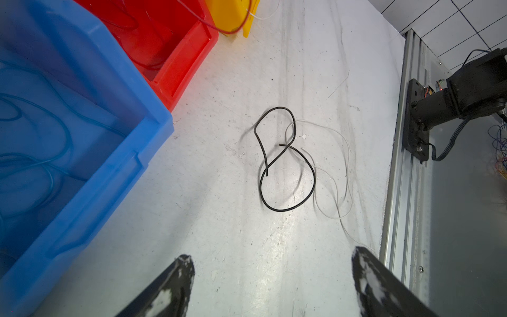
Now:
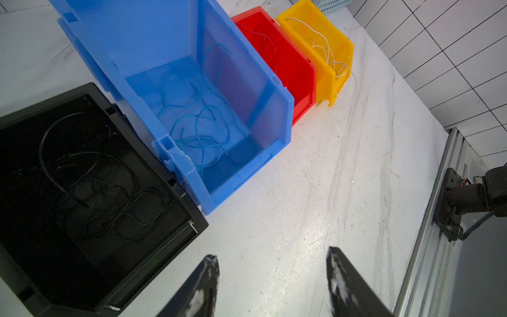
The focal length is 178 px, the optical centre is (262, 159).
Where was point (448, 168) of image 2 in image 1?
[410, 80]
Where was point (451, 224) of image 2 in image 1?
[422, 144]
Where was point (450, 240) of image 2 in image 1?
[422, 162]
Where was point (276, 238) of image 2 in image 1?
[206, 263]
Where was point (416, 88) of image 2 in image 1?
out of view
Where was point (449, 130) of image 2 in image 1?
[405, 34]
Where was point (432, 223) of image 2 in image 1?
[403, 149]
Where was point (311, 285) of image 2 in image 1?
[274, 298]
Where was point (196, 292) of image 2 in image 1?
on the gripper
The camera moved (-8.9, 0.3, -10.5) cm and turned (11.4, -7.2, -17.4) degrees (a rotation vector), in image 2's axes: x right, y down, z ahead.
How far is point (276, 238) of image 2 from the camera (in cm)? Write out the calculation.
Same point in image 1: (206, 263)
Lens distortion: small, but non-square pixels can throw off triangulation
Depth by eye ~ 27.2 cm
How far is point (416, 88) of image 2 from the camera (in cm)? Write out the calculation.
Same point in image 1: out of view, so can't triangulate
Depth by eye ~ 61.5 cm
